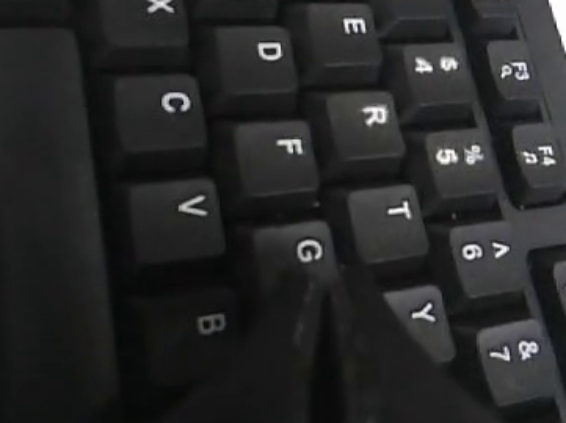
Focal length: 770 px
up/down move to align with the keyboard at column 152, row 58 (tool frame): up 4 cm
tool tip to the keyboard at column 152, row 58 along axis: 3 cm
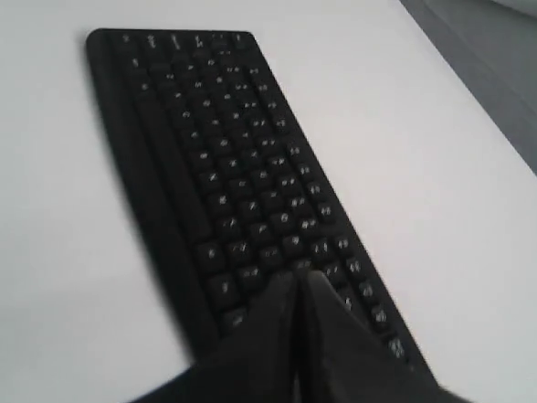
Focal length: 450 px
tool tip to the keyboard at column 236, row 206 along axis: 18 cm
